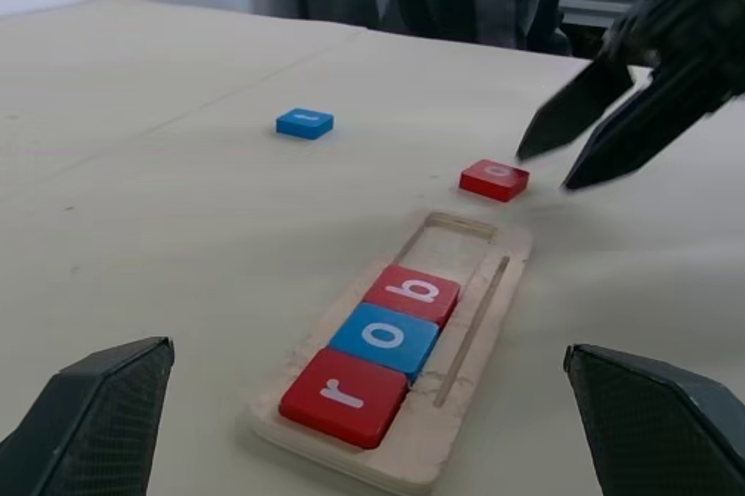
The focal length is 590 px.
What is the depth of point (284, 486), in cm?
17.5
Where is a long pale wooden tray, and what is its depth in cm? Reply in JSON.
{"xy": [410, 458], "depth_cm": 17.0}
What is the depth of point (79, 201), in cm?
31.3
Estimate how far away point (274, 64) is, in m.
0.569
